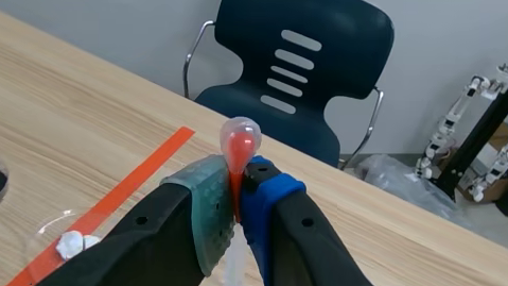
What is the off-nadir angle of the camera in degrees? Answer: 54
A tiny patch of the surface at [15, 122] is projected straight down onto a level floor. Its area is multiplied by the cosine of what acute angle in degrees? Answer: 0
